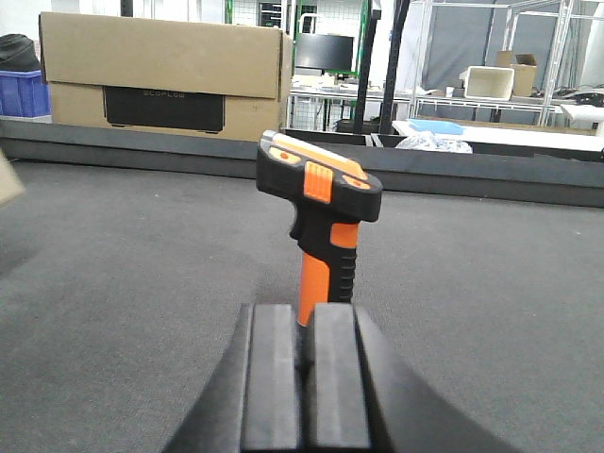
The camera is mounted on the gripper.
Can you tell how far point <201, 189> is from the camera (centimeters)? 84.9 cm
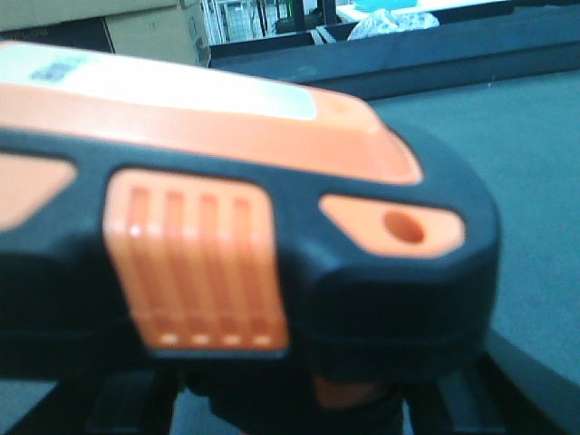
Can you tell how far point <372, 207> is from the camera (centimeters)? 6.2 cm
